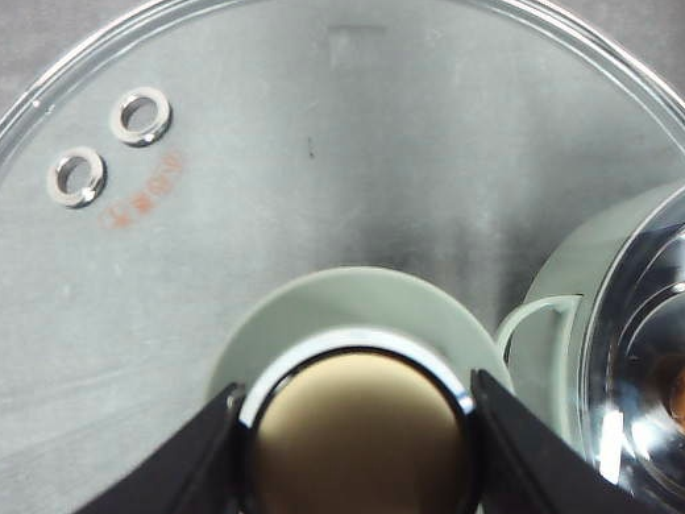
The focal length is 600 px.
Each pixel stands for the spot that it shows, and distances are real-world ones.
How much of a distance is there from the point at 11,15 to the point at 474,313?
399mm

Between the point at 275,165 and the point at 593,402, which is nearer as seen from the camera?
the point at 593,402

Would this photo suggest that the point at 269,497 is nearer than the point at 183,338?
Yes

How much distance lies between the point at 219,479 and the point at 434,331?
0.051 m

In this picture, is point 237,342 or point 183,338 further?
point 183,338

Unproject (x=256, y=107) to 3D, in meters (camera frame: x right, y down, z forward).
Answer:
(-0.061, -0.107, 0.429)

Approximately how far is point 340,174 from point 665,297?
0.740 ft

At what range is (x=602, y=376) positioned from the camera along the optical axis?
0.282 meters

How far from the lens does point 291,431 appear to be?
0.095 m

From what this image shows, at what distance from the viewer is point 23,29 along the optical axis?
44.7 centimetres

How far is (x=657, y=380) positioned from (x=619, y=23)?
262 millimetres

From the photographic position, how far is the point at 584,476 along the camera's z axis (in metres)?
0.075

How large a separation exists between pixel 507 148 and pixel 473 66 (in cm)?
6.5

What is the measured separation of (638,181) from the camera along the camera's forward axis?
39.7cm

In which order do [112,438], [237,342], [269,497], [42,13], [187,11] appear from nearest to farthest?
[269,497], [237,342], [187,11], [112,438], [42,13]

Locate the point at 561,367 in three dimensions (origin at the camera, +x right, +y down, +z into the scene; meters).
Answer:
(0.104, 0.052, 0.281)

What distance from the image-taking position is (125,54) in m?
0.200

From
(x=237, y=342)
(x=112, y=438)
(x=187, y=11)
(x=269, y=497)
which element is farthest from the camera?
(x=112, y=438)

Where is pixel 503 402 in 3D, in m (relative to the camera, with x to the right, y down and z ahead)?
(0.025, 0.023, 0.094)

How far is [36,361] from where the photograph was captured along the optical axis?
42.0 cm

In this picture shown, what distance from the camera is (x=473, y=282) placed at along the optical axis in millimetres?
414

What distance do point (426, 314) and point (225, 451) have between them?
0.050 m

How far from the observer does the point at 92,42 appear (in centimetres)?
18.4
